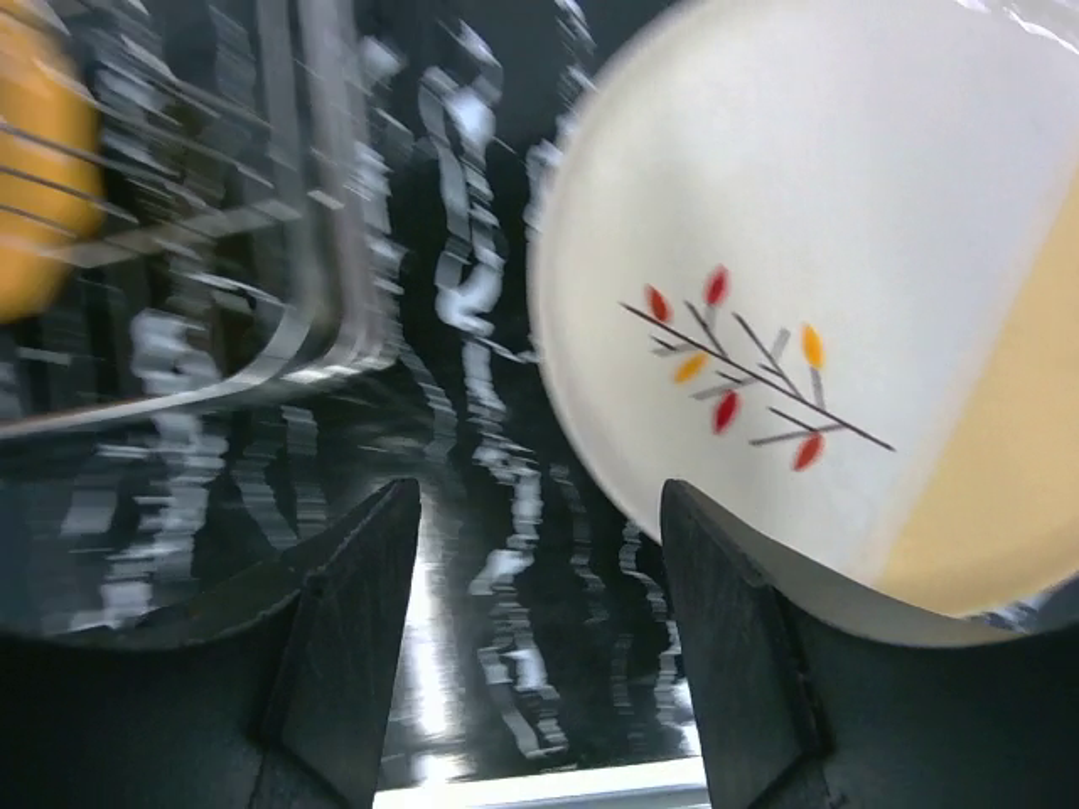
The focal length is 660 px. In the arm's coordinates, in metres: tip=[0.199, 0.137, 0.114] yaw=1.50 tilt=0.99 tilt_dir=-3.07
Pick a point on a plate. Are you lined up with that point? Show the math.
Plate: pixel (803, 278)
Where the gripper would land if it went straight down: (600, 489)
Error right in the image: about 0.070 m
Error up in the image: about 0.066 m
Image right, in the arm's axes = (cos(yaw), sin(yaw)) = (cos(1.50), sin(1.50)) = (0.071, 0.997)
Image up, in the arm's axes = (-sin(yaw), cos(yaw)) = (-0.997, 0.071)
Move = error right * image right + error up * image up = 0.070 * (0.071, 0.997) + 0.066 * (-0.997, 0.071) = (-0.061, 0.074) m
Target = tip + move = (0.199, 0.137) + (-0.061, 0.074) = (0.138, 0.211) m
Length of the move = sqrt((-0.061)^2 + 0.074^2) = 0.096 m
Lined up (within 0.02 m)? 0.096 >= 0.02, so no
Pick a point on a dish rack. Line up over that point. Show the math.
Dish rack: pixel (223, 287)
Where the gripper would land if it went straight down: (600, 489)
Error right in the image: about -0.157 m
Error up in the image: about 0.086 m
Image right, in the arm's axes = (cos(yaw), sin(yaw)) = (cos(1.50), sin(1.50)) = (0.071, 0.997)
Image up, in the arm's axes = (-sin(yaw), cos(yaw)) = (-0.997, 0.071)
Move = error right * image right + error up * image up = -0.157 * (0.071, 0.997) + 0.086 * (-0.997, 0.071) = (-0.097, -0.150) m
Target = tip + move = (0.199, 0.137) + (-0.097, -0.150) = (0.102, -0.013) m
Length of the move = sqrt((-0.097)^2 + (-0.150)^2) = 0.179 m
Lined up before the move (within 0.02 m)? 0.179 >= 0.02, so no
